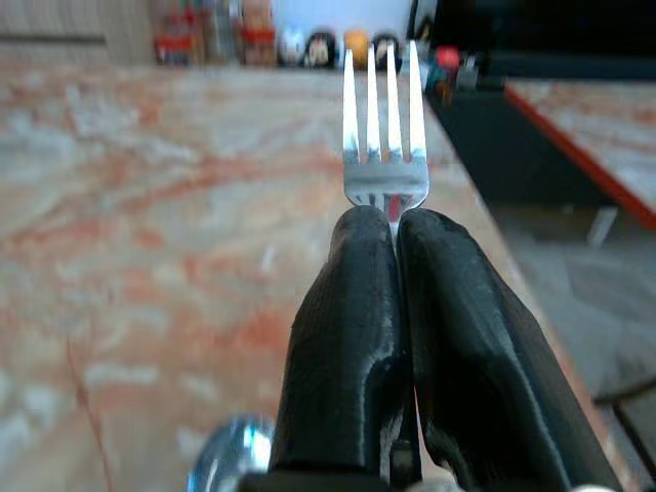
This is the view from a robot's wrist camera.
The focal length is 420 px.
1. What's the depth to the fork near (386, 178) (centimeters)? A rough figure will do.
I'd say 11 cm.
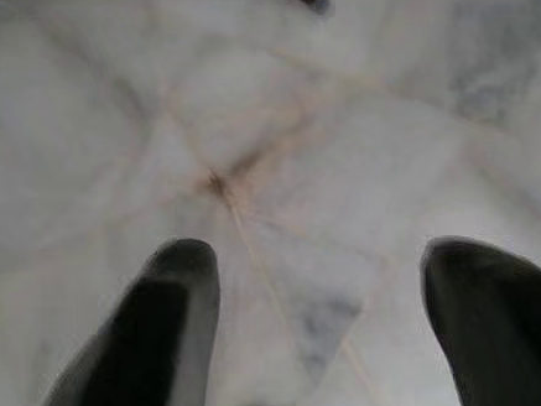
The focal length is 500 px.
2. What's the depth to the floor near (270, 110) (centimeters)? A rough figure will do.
I'd say 74 cm.
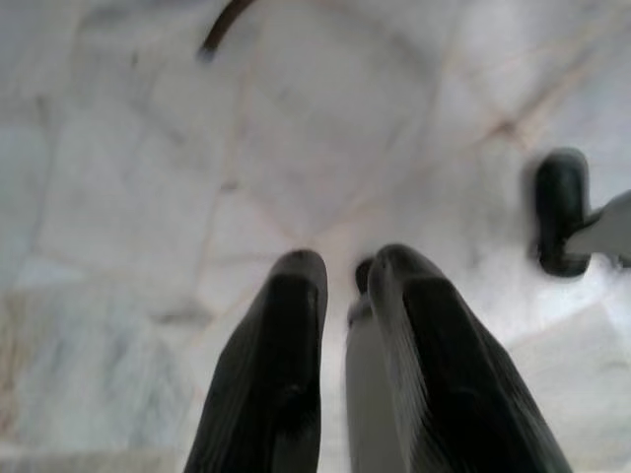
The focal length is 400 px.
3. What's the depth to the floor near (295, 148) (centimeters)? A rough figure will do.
I'd say 66 cm.
